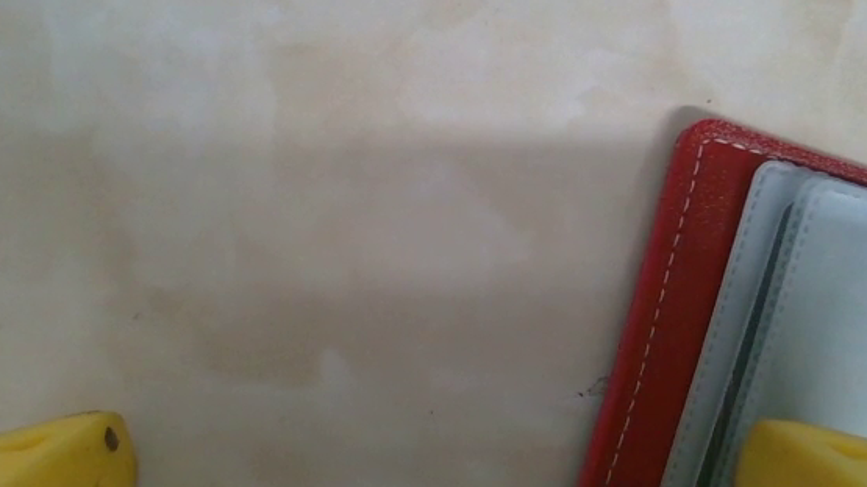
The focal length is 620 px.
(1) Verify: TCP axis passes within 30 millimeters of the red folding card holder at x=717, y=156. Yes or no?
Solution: No
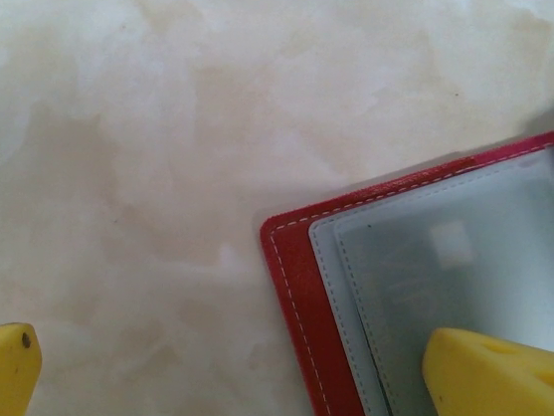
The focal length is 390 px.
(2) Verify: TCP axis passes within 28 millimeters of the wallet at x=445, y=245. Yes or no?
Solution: No
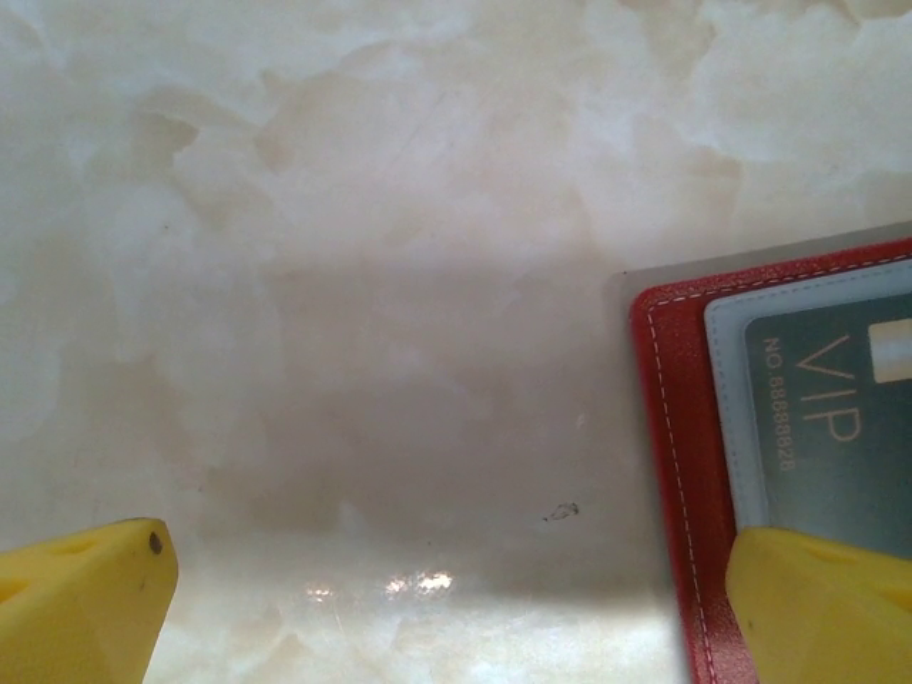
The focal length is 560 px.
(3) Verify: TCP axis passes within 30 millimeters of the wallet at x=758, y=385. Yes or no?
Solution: No
